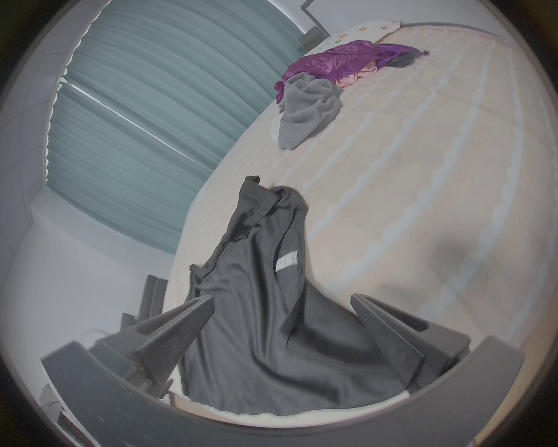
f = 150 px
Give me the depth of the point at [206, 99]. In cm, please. about 102.8 cm
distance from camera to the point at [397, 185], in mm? about 141 mm
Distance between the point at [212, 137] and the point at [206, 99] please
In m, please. about 0.366 m
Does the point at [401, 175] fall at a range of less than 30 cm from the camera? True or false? true
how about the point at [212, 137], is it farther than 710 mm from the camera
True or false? true
